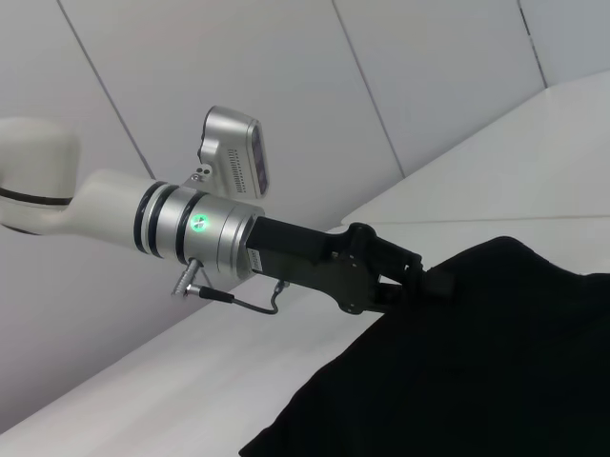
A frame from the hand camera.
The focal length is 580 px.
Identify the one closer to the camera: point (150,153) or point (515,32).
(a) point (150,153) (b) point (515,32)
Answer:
a
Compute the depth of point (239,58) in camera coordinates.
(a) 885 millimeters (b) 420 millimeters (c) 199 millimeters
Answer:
a
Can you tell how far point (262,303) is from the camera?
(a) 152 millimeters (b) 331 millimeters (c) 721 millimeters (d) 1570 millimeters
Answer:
c
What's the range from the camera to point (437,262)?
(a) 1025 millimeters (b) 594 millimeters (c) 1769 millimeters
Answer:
b
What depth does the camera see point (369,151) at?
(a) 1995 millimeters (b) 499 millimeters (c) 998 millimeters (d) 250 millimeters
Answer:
c
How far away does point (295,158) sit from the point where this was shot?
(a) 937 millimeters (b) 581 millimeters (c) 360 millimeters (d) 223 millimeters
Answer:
a
